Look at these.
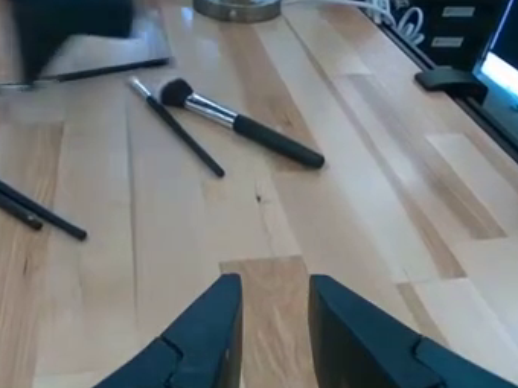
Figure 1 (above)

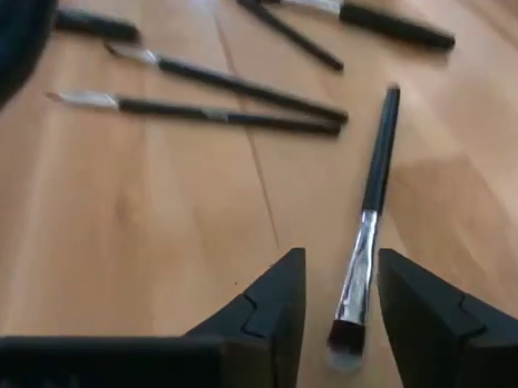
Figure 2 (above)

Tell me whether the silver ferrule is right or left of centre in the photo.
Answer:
Right
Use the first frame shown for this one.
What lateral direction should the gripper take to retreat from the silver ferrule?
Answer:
Right
